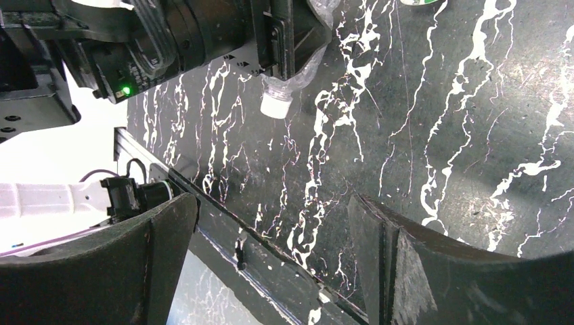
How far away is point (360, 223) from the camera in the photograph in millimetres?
130

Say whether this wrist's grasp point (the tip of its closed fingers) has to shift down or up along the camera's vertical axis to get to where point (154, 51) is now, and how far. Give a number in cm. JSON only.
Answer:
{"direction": "up", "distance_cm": 8.7}

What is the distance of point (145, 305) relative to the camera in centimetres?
9.8

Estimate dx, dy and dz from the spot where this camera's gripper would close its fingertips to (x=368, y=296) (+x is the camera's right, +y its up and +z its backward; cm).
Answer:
(4.1, -3.7, 3.0)

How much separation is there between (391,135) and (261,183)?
0.20 meters

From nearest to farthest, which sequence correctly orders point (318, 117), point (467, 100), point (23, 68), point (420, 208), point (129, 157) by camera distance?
point (23, 68)
point (467, 100)
point (420, 208)
point (318, 117)
point (129, 157)

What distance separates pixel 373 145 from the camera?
0.29 metres

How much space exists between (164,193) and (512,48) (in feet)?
1.82

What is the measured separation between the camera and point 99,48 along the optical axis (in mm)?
164

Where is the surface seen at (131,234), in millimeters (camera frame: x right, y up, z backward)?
(-48, -21, -90)

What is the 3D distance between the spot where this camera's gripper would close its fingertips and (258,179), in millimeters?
265

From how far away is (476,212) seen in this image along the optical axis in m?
0.24

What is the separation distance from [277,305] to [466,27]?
1.265ft

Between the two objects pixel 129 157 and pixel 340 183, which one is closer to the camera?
pixel 340 183

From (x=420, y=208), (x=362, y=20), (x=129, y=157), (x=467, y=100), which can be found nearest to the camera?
(x=467, y=100)

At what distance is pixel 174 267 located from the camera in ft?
0.40

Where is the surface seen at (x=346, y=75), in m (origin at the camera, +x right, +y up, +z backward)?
(0.061, 0.094, -0.305)

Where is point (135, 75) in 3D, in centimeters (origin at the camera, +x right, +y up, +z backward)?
(-9.5, 5.6, -18.1)

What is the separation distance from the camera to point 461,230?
244mm

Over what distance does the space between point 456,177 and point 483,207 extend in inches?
1.19

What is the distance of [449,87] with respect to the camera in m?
0.24

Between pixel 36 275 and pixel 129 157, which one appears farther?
pixel 129 157

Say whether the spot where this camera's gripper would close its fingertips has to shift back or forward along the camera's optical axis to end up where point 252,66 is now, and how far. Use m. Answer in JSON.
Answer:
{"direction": "forward", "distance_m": 0.092}

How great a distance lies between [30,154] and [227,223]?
0.56 meters

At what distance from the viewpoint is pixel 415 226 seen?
9.7cm

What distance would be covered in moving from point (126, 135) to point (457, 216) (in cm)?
74.7

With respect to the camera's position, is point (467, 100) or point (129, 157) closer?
point (467, 100)
